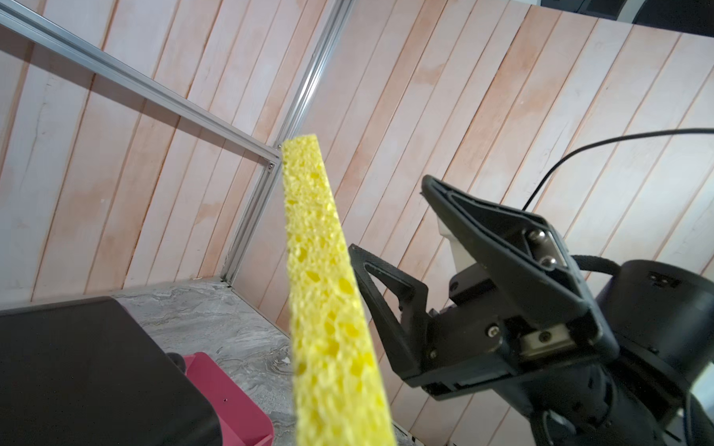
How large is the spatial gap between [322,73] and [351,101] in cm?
12.0

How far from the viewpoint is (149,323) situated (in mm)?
469

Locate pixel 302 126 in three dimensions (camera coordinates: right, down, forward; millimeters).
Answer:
(-160, -259, 769)

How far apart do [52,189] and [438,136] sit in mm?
739

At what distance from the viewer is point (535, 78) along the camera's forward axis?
618 mm

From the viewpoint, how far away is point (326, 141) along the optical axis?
2.455 feet

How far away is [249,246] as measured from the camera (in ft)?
2.602

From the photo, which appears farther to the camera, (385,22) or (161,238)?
(385,22)

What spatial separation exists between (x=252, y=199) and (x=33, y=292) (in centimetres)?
45.8

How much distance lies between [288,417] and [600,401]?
0.458 meters

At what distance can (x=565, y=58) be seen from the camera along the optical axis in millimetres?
605

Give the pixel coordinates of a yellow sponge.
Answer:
(322, 297)

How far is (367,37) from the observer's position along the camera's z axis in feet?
2.385

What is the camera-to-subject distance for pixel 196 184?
60.5cm

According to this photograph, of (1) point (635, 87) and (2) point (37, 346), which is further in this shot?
(1) point (635, 87)

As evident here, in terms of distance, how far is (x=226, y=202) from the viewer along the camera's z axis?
0.702 meters

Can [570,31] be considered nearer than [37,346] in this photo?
No

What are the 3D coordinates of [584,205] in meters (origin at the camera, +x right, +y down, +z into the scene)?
(0.474, -0.034, 0.577)
